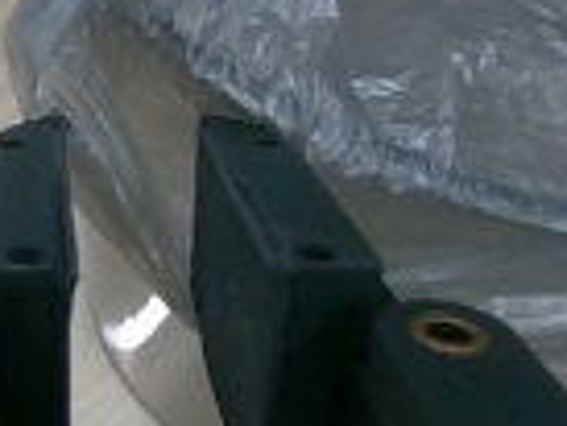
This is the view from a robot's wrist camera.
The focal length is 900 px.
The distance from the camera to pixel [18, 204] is 8.2 cm.
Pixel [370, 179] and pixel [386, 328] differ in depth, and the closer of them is pixel [386, 328].
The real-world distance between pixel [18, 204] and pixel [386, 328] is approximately 3.4 cm.
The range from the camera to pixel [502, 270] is 13.6 cm.
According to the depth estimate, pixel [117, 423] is 24.0 cm from the camera.
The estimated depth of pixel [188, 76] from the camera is 12.1 cm.
